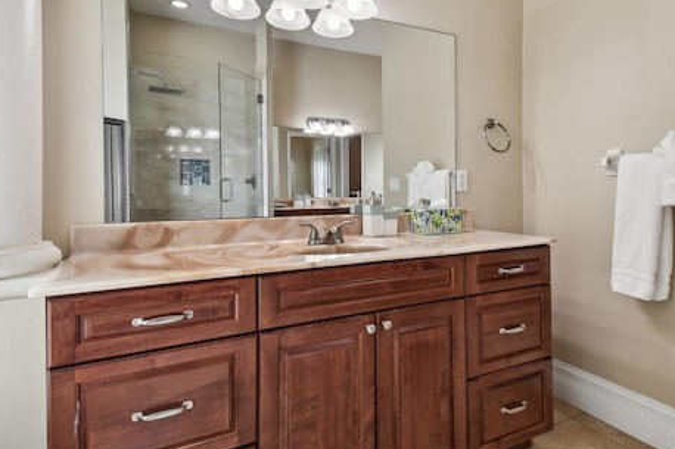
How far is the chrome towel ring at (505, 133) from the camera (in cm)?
225.0
